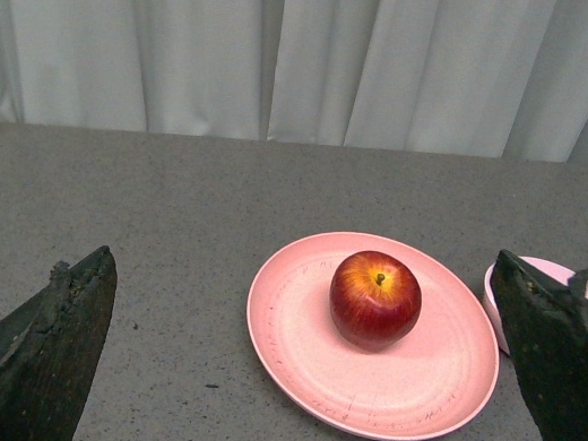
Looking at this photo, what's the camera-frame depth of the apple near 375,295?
Estimated at 37.7 cm.
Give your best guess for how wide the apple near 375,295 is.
7.8 cm wide.
